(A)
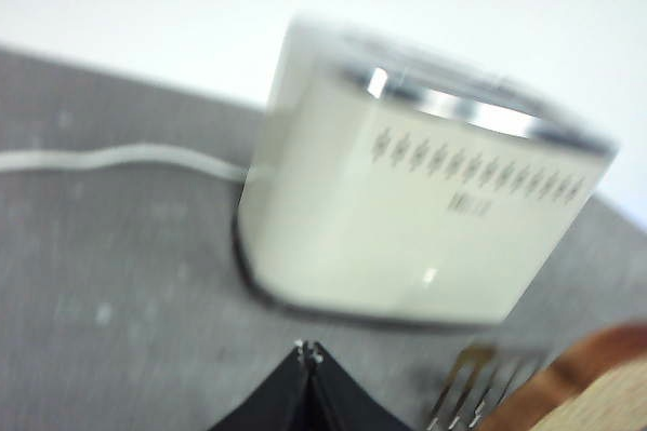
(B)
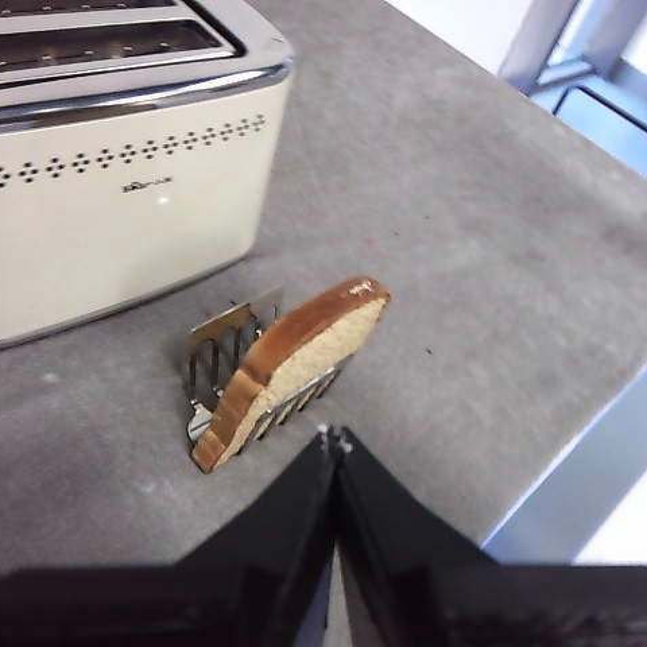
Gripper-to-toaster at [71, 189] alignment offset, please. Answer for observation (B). left 143 mm, up 24 mm
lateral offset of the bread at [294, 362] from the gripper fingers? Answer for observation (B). left 21 mm
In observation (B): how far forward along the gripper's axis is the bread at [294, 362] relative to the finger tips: roughly 178 mm
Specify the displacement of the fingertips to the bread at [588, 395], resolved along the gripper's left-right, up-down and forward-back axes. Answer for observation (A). right 128 mm, down 66 mm, forward 75 mm
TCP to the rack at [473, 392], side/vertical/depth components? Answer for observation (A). right 125 mm, down 154 mm, forward 200 mm
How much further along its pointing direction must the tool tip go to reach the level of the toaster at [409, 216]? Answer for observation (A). roughly 203 mm
